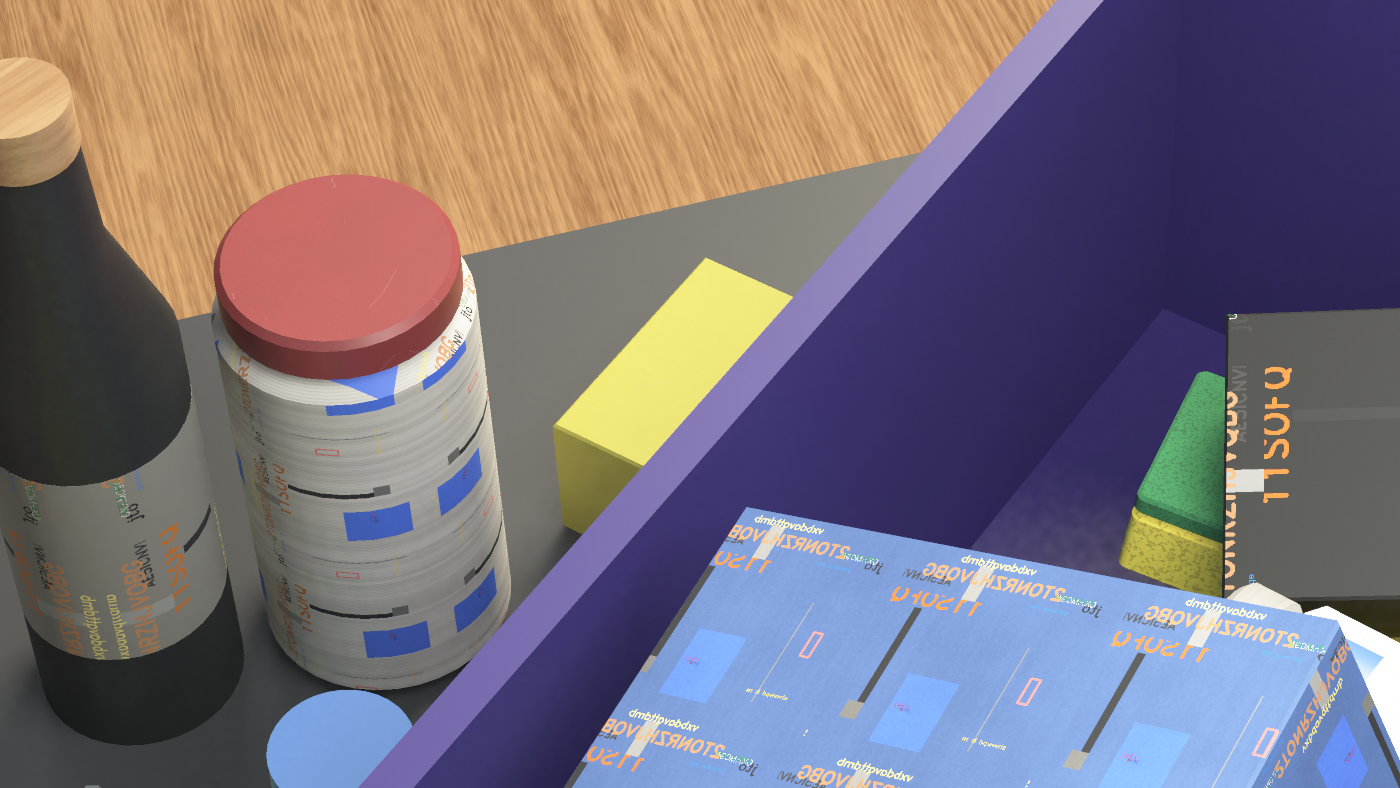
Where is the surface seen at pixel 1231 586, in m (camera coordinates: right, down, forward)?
(0.136, 0.049, 1.040)

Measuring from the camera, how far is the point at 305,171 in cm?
219.9

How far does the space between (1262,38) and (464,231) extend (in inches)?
40.72

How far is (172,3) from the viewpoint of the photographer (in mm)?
2295

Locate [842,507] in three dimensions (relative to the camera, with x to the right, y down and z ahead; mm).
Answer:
(39, 31, 1112)

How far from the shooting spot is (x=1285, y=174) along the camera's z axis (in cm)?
120.2

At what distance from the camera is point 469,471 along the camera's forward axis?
113.7cm

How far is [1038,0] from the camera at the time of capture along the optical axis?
89.21 inches

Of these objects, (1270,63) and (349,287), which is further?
(1270,63)

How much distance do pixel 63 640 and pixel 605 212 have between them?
1041 mm

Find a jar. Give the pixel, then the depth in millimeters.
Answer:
(362,430), 1099 millimeters

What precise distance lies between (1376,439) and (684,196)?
3.767 feet

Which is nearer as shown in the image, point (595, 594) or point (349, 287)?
point (595, 594)

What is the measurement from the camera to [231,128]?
2224 mm

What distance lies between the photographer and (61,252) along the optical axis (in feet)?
3.449

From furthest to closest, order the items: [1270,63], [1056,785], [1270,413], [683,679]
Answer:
[1270,63]
[1270,413]
[683,679]
[1056,785]

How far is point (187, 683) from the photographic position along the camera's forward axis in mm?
1168

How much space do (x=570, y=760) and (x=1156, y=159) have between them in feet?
0.993
